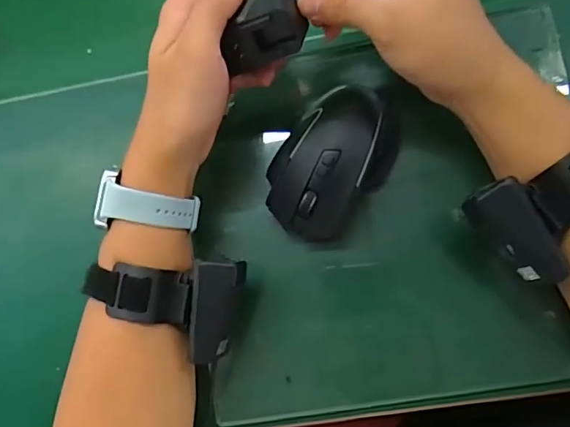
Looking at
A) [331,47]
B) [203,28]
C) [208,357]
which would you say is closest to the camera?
[203,28]

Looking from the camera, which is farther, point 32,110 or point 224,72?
point 32,110

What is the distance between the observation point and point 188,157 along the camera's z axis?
1.031 ft

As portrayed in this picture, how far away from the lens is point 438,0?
292 millimetres

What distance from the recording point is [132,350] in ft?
0.98

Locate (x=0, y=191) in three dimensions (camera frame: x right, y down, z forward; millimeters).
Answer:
(-247, -19, 418)

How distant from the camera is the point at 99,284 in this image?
0.31 metres

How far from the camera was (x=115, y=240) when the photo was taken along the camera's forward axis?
311mm

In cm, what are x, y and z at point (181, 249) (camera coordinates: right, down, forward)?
(-7.0, 2.5, 32.7)

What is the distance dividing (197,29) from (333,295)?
54.5cm

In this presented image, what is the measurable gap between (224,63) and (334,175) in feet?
0.34

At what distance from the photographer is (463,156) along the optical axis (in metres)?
0.36

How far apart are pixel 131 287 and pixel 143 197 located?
5.7cm

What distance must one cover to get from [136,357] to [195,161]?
0.434 feet

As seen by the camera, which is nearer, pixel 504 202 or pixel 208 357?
pixel 504 202

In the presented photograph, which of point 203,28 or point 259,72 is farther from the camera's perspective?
point 259,72

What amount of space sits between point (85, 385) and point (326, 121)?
0.24m

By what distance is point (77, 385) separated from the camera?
0.30 metres

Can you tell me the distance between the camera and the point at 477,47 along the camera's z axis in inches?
11.69

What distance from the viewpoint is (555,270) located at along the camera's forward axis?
0.955 feet

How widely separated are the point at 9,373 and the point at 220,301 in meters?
0.24

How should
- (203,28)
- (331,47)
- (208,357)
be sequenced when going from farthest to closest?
(331,47) > (208,357) > (203,28)

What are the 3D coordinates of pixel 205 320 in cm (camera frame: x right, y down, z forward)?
(-5.2, 7.1, 31.7)
